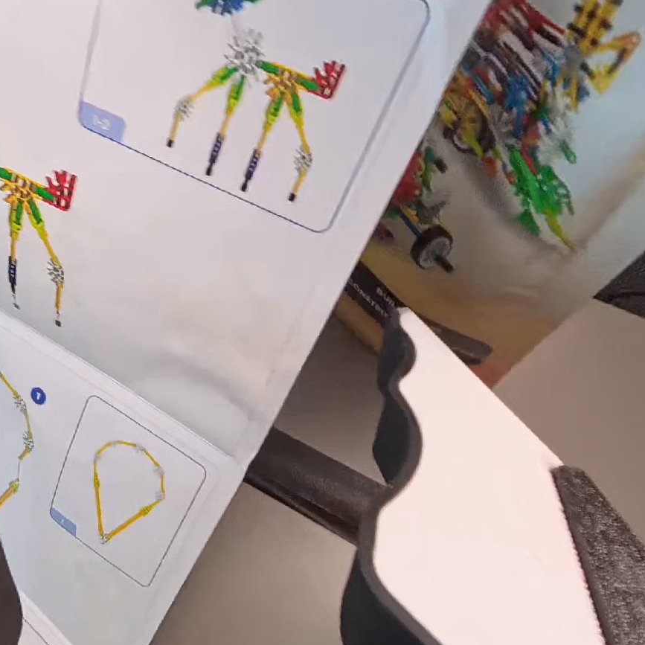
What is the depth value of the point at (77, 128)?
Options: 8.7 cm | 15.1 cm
15.1 cm

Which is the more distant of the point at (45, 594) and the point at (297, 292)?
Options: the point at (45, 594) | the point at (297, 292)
the point at (45, 594)

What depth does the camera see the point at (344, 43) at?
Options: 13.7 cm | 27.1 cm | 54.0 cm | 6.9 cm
13.7 cm

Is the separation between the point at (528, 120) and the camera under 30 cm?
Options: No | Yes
Yes

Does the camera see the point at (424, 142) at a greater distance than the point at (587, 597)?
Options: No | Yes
Yes

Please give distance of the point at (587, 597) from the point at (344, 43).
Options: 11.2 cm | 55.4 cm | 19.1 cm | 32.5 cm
11.2 cm

